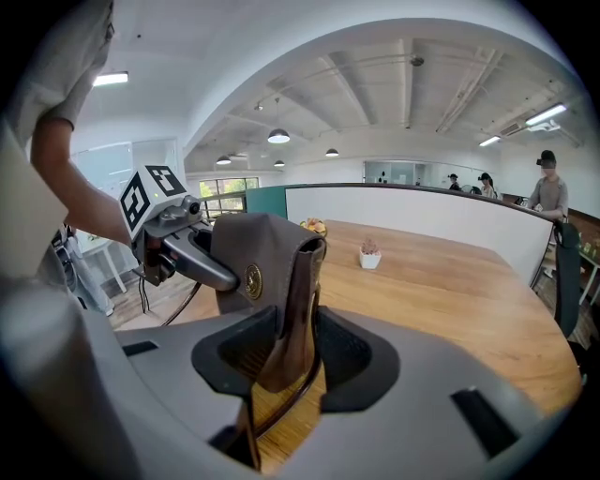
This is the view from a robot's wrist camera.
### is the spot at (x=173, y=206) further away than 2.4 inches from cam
yes

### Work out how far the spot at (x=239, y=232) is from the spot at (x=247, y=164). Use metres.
6.691 metres

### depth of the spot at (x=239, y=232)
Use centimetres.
14.3 centimetres

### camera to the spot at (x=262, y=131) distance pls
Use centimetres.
451.1 centimetres

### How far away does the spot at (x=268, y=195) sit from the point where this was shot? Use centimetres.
123.6 centimetres

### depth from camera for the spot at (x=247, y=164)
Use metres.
5.574 metres

